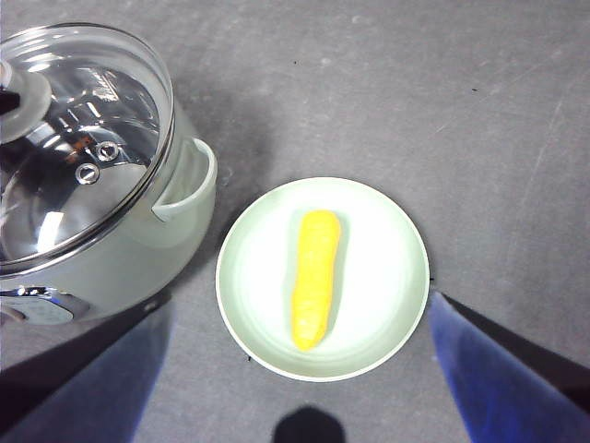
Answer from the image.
more distant: the spot at column 208, row 205 or the spot at column 165, row 135 - the spot at column 208, row 205
more distant: the spot at column 350, row 64 or the spot at column 36, row 120 - the spot at column 350, row 64
more distant: the spot at column 572, row 395 or the spot at column 360, row 75 - the spot at column 360, row 75
viewer distance to the spot at column 528, row 186 - 43 cm
